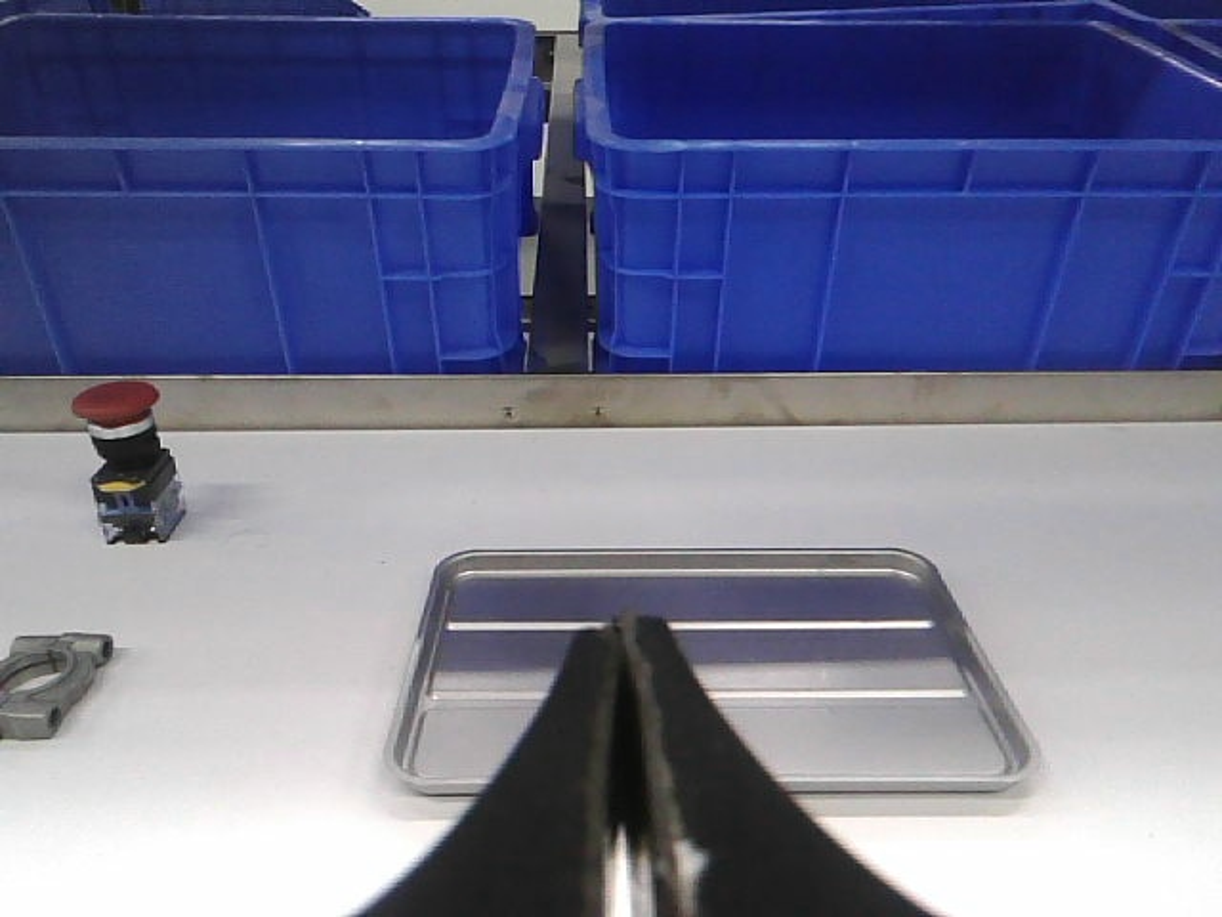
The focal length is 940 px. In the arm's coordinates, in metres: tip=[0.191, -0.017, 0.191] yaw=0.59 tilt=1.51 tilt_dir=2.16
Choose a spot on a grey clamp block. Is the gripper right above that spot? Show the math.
Grey clamp block: at (31, 715)
Spot straight below the gripper: below the picture
Error right in the picture: about -0.218 m
Error up in the picture: about 0.186 m
Picture right, in the arm's axes = (cos(yaw), sin(yaw)) = (cos(0.59), sin(0.59)) = (0.831, 0.556)
Picture up, in the arm's axes = (-sin(yaw), cos(yaw)) = (-0.556, 0.831)
Move = error right * picture right + error up * picture up = -0.218 * (0.831, 0.556) + 0.186 * (-0.556, 0.831) = (-0.285, 0.033) m
Target = tip + move = (0.191, -0.017) + (-0.285, 0.033) = (-0.094, 0.016) m
Length of the move = sqrt((-0.285)^2 + 0.033^2) = 0.287 m
Lined up (within 0.02 m)? 0.287 >= 0.02, so no
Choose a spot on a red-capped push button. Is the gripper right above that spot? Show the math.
Red-capped push button: at (111, 402)
Spot straight below the gripper: below the picture
Error right in the picture: about -0.242 m
Error up in the picture: about 0.327 m
Picture right, in the arm's axes = (cos(yaw), sin(yaw)) = (cos(0.59), sin(0.59)) = (0.831, 0.556)
Picture up, in the arm's axes = (-sin(yaw), cos(yaw)) = (-0.556, 0.831)
Move = error right * picture right + error up * picture up = -0.242 * (0.831, 0.556) + 0.327 * (-0.556, 0.831) = (-0.383, 0.137) m
Target = tip + move = (0.191, -0.017) + (-0.383, 0.137) = (-0.192, 0.120) m
Length of the move = sqrt((-0.383)^2 + 0.137^2) = 0.407 m
Lined up (within 0.02 m)? 0.407 >= 0.02, so no
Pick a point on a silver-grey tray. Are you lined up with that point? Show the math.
Silver-grey tray: at (842, 660)
Spot straight below the gripper: below the picture
Error right in the picture: about 0.096 m
Error up in the picture: about 0.233 m
Picture right, in the arm's axes = (cos(yaw), sin(yaw)) = (cos(0.59), sin(0.59)) = (0.831, 0.556)
Picture up, in the arm's axes = (-sin(yaw), cos(yaw)) = (-0.556, 0.831)
Move = error right * picture right + error up * picture up = 0.096 * (0.831, 0.556) + 0.233 * (-0.556, 0.831) = (-0.050, 0.247) m
Target = tip + move = (0.191, -0.017) + (-0.050, 0.247) = (0.141, 0.230) m
Length of the move = sqrt((-0.050)^2 + 0.247^2) = 0.252 m
Lined up (within 0.02 m)? 0.252 >= 0.02, so no
